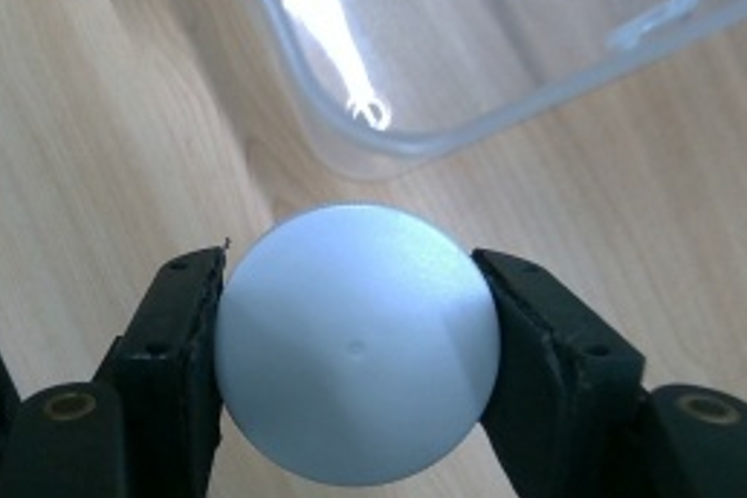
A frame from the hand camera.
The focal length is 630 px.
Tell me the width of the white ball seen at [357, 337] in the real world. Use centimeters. 3.8 cm
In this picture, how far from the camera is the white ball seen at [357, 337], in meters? 0.082 m
